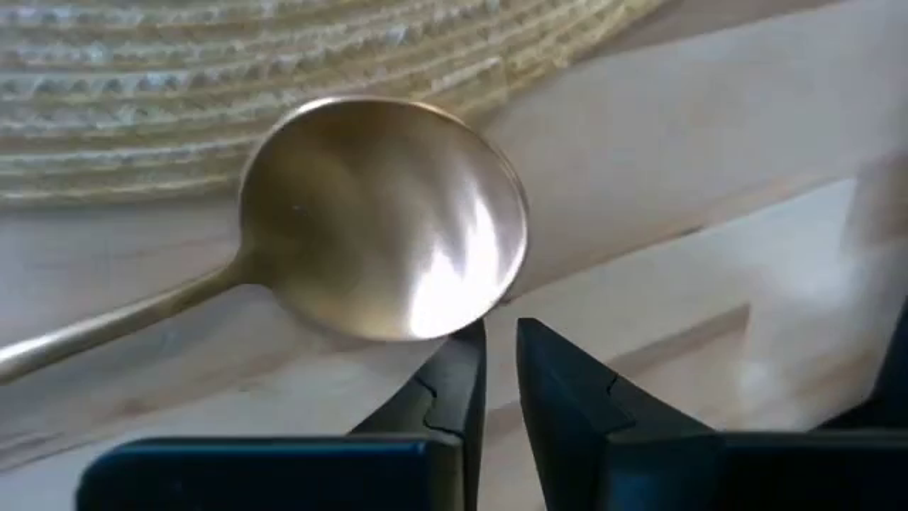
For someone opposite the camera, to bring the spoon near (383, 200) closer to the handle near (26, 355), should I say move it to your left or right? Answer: right
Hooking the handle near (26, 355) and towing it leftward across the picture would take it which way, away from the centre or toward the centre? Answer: away from the centre
